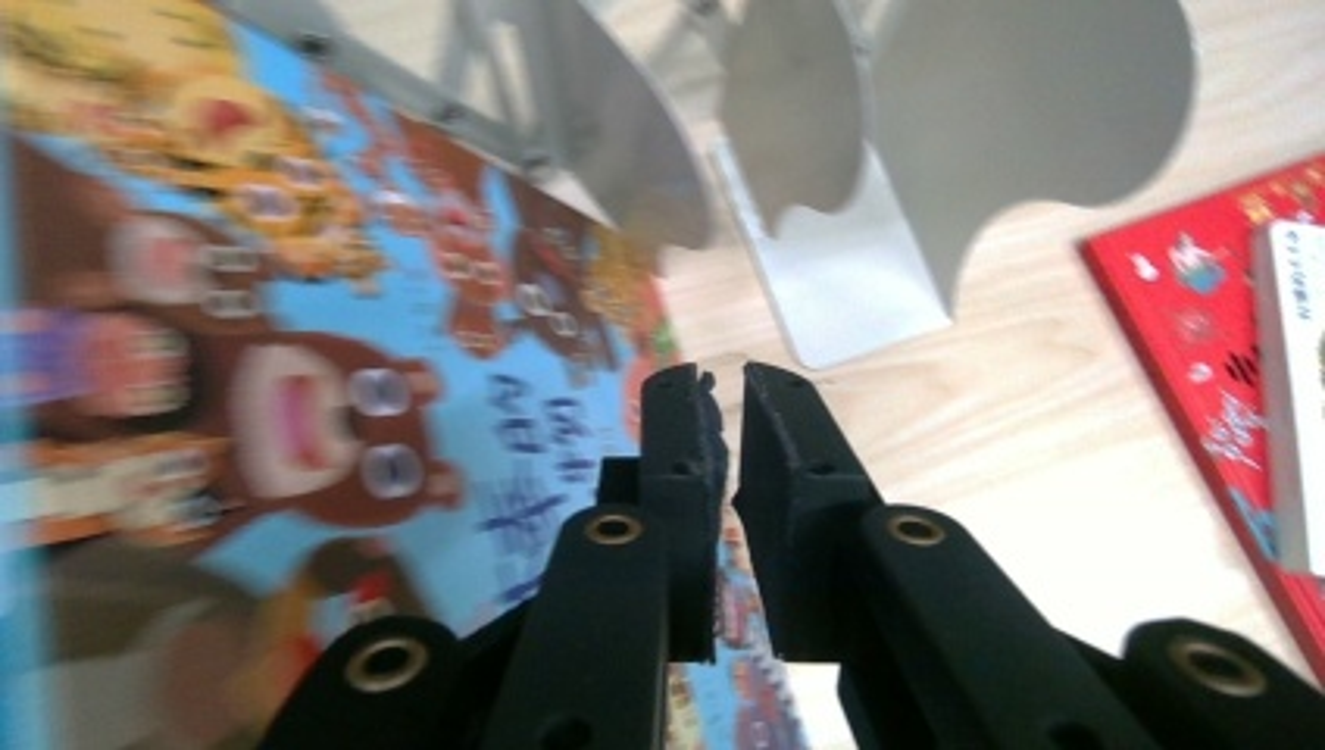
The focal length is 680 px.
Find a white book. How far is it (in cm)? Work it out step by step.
Location: (1289, 242)
Edge pixels: (1289, 223), (1289, 567)
Span in pixels = 567 − 223 = 344 px
True span ≈ 17.5 cm
Depth = focal length × true span ÷ span in pixels = 680 × 17.5 ÷ 344 = 34.6 cm
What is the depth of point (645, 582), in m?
0.064
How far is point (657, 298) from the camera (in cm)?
33.6
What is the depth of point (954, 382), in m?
0.340
